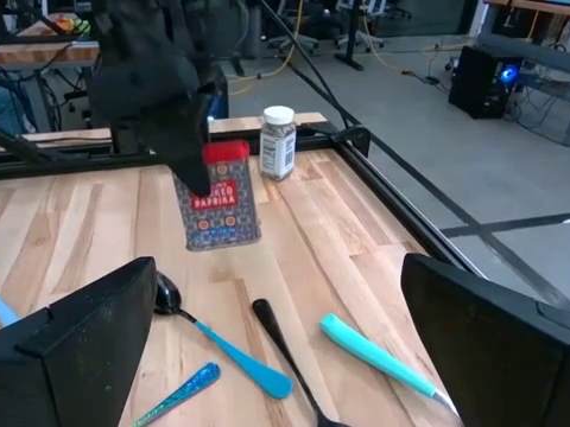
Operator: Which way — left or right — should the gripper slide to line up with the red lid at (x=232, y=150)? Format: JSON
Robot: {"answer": "left"}
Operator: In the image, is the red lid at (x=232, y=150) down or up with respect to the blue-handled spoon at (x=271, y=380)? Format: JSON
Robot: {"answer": "up"}
